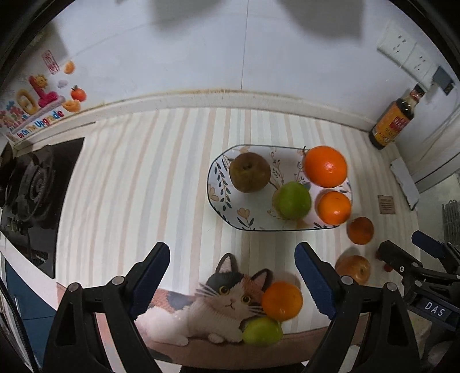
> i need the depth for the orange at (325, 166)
About 26.2 centimeters from the camera.
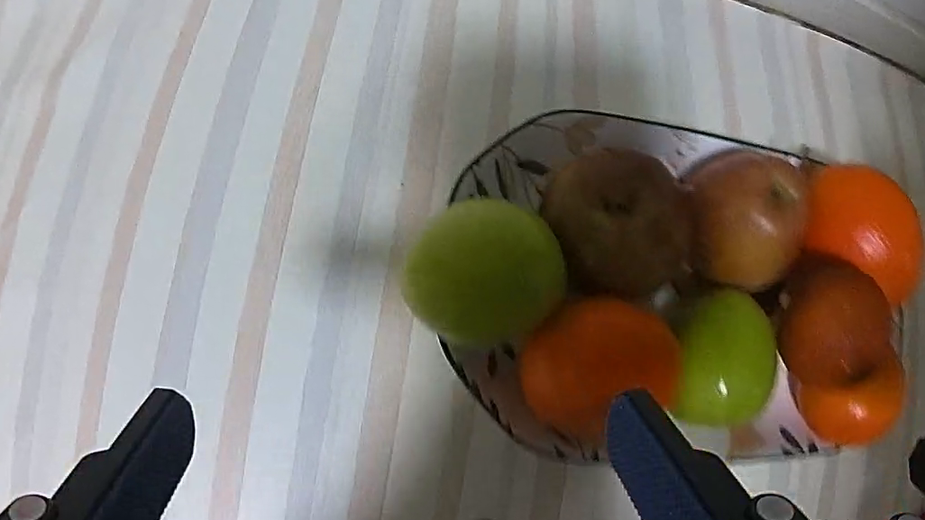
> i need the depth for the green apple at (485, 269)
About 17.9 centimeters from the camera.
